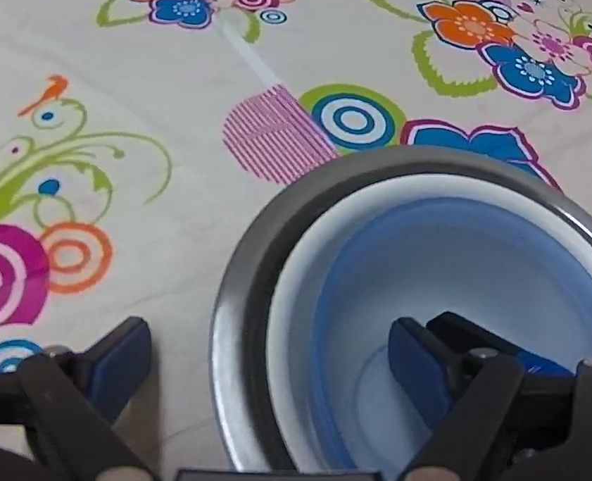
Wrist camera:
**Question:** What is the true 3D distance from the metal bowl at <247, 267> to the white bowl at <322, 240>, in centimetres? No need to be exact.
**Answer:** Looks like 2 cm.

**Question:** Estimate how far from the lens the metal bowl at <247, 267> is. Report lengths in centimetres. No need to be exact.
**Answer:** Looks like 13 cm.

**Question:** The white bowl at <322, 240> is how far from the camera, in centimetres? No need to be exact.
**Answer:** 13 cm from the camera.

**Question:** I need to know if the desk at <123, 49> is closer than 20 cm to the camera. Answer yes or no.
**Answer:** No

